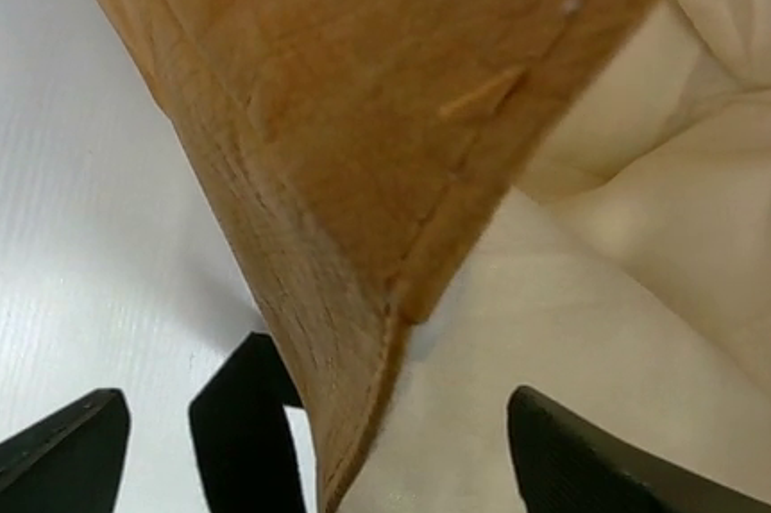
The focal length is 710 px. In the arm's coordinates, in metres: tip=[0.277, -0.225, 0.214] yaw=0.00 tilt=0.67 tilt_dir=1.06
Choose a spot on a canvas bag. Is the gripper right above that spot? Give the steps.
Canvas bag: at (668, 181)
Going straight down, the gripper lands at: (148, 246)
Offset right in the picture ≈ 0.227 m
Offset up in the picture ≈ 0.026 m
Picture right, in the arm's axes = (cos(yaw), sin(yaw)) = (cos(0.00), sin(0.00)) = (1.000, 0.000)
Picture up, in the arm's axes = (-sin(yaw), cos(yaw)) = (0.000, 1.000)
Move = offset right × picture right + offset up × picture up = 0.227 × (1.000, 0.000) + 0.026 × (0.000, 1.000) = (0.227, 0.026) m
New position = tip + move = (0.277, -0.225) + (0.227, 0.026) = (0.504, -0.199) m
Length of the move = √(0.227² + 0.026²) = 0.228 m
Lined up (within 0.02 m)? 0.228 ≥ 0.02, so no
